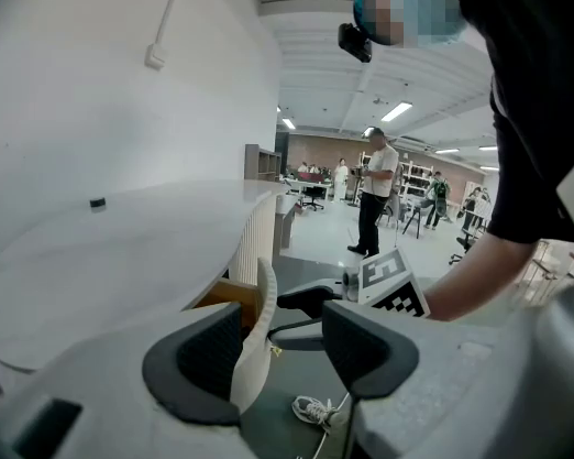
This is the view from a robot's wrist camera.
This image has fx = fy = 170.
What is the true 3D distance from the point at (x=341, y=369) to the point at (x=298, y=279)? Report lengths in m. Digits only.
1.33
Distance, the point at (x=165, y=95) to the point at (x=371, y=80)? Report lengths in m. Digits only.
3.60
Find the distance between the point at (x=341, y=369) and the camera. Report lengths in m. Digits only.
0.09
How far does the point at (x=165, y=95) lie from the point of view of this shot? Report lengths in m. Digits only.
0.53
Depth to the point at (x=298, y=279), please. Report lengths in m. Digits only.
1.38
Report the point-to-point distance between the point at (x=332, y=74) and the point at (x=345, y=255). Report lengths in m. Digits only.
3.34
